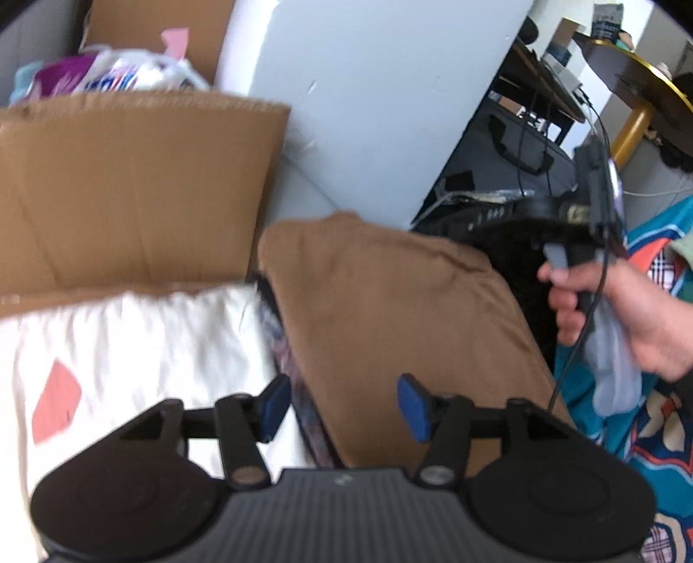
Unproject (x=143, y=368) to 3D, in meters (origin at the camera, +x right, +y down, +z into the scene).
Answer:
(-0.172, 0.059, 0.230)

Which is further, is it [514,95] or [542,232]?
[514,95]

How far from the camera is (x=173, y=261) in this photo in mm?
277

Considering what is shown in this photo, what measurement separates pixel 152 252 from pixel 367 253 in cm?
19.6

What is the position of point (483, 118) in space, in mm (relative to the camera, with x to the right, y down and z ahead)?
(262, -344, 492)

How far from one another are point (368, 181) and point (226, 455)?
309 mm

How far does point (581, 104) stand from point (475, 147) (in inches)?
13.03

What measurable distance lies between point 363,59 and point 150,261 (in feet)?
0.87

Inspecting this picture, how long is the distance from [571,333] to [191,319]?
0.33 m

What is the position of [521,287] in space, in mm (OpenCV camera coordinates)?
(220, -15, 355)

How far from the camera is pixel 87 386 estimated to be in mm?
207

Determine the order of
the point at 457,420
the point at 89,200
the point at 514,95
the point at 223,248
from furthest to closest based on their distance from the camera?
the point at 514,95
the point at 223,248
the point at 89,200
the point at 457,420

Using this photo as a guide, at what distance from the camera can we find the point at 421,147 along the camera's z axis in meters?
0.31

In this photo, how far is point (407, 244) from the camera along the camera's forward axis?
0.925 feet

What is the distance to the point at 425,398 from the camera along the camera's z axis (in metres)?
0.11

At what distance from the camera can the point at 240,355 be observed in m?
0.27

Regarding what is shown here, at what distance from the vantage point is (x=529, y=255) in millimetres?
340

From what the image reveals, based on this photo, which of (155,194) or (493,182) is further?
(493,182)

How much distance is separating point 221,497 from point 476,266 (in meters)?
0.33

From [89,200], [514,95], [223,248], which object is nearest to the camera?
[89,200]

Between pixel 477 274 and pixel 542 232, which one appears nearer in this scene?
pixel 542 232

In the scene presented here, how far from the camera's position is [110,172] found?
0.557 feet

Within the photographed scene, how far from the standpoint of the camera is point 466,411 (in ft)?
0.29
